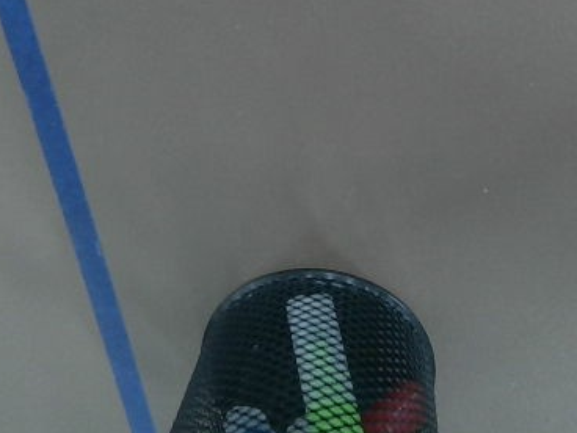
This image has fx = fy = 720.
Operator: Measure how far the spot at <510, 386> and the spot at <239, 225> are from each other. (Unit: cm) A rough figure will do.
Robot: roughly 11 cm
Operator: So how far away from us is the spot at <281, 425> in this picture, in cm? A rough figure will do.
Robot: Around 19 cm.
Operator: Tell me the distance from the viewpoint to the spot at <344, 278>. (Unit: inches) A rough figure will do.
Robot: It's about 9 in away.
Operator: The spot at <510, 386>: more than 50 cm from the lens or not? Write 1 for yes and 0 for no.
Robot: 0
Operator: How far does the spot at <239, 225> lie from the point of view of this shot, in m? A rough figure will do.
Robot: Approximately 0.24 m.
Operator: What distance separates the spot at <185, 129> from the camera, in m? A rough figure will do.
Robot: It's roughly 0.22 m from the lens.
